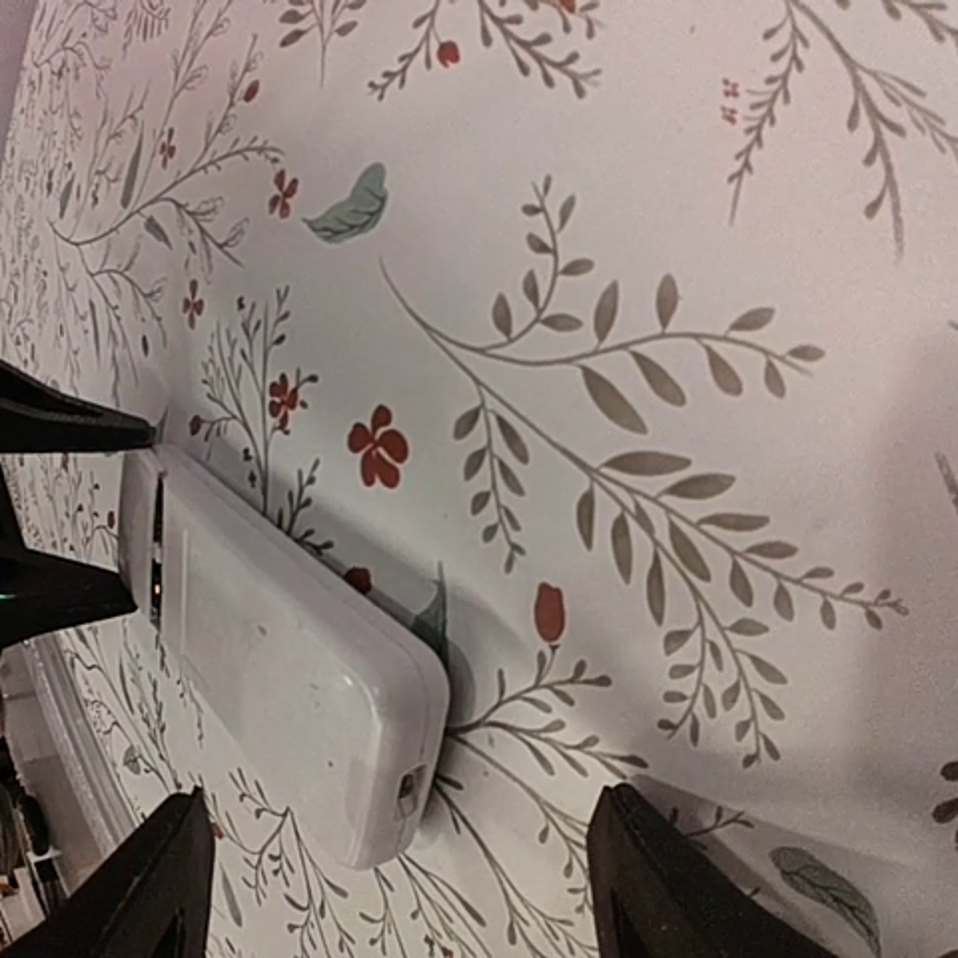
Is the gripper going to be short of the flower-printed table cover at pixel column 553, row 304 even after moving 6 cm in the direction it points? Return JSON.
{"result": false}
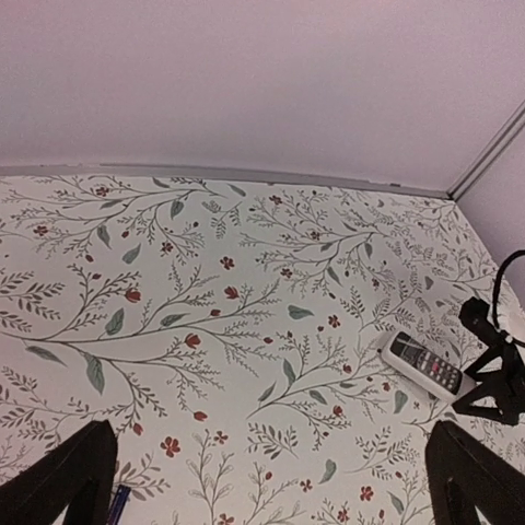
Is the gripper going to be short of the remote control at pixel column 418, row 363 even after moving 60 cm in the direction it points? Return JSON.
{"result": false}
